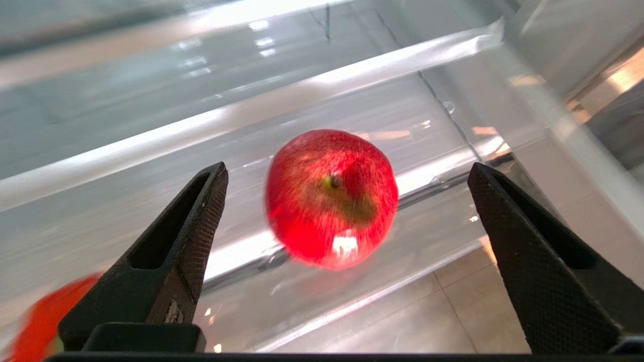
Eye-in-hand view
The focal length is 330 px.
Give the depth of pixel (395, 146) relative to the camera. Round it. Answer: Pixel (395, 146) sits about 31 cm away.
